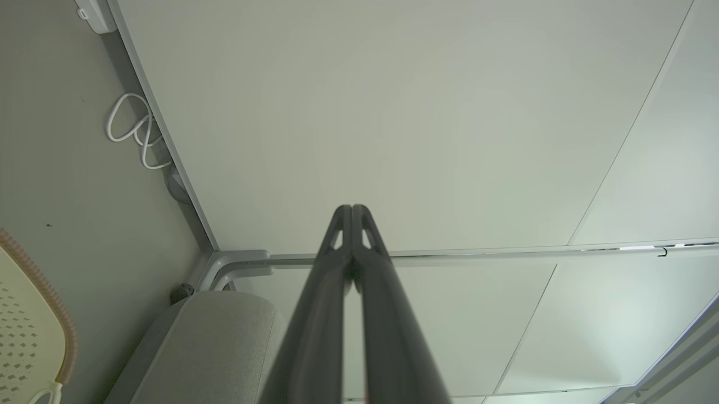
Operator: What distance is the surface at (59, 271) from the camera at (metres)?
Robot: About 0.474 metres.
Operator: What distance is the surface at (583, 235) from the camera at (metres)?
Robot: About 0.896 metres.
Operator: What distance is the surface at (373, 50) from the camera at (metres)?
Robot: About 0.591 metres.
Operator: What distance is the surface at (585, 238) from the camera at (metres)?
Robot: About 0.902 metres.
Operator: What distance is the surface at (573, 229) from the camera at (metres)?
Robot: About 0.883 metres.
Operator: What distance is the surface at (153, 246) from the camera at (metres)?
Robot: About 0.719 metres.
